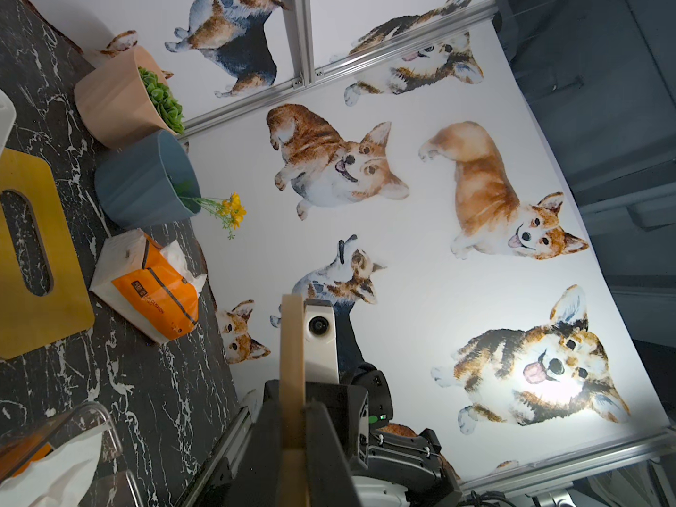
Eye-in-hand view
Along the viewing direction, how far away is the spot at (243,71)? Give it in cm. 74 cm
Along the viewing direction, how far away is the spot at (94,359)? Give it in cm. 35 cm
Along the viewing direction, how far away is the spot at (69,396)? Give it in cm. 30 cm
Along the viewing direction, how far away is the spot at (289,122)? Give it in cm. 86 cm
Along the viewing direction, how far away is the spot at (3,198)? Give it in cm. 28 cm
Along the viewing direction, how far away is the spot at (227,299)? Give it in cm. 81 cm
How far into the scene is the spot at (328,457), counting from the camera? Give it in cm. 8 cm
